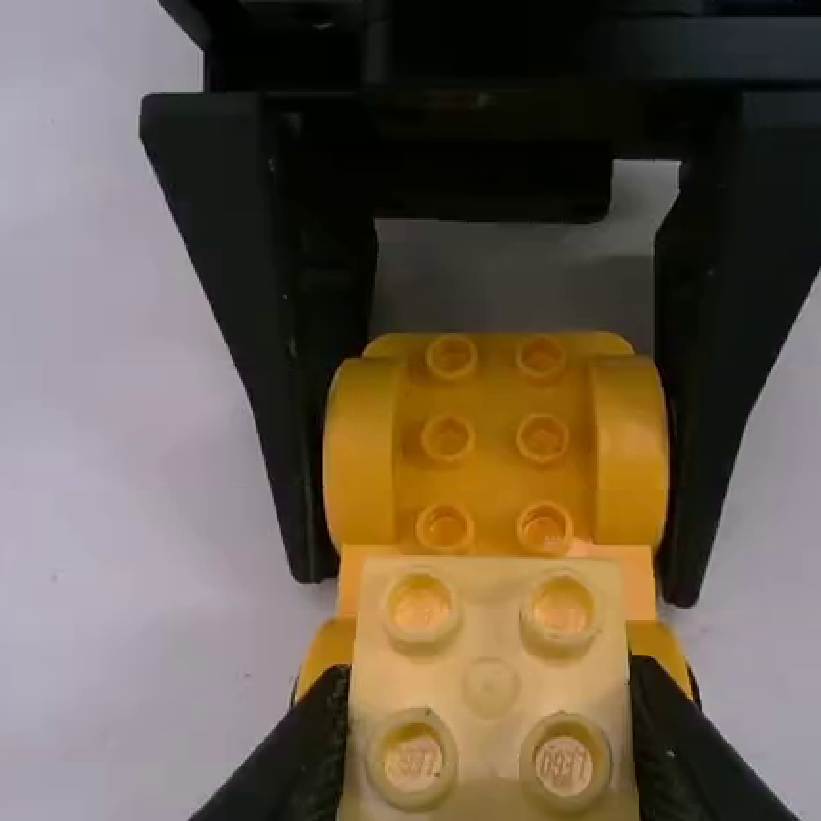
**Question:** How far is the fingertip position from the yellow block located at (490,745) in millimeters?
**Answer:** 13

